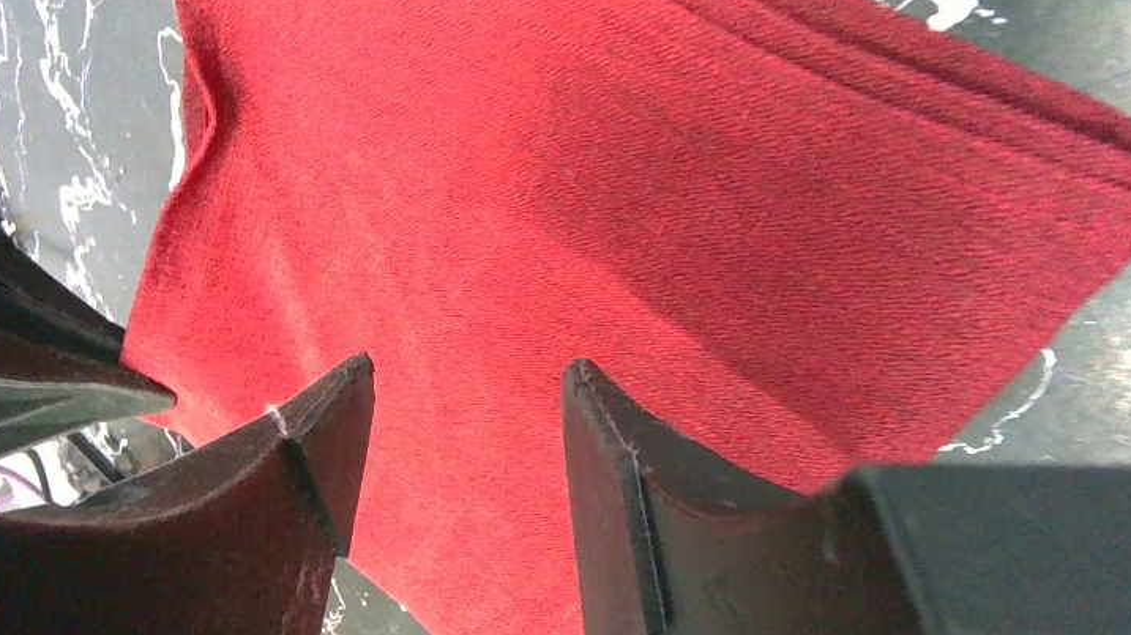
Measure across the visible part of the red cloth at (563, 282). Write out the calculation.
Physical span: about 27.9 cm
Endpoints: (144, 282), (1104, 282)
Apparent span = 1104 - 144 = 960 px
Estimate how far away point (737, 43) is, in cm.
13.8
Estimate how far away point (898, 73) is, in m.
0.12
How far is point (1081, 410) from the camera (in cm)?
12.9
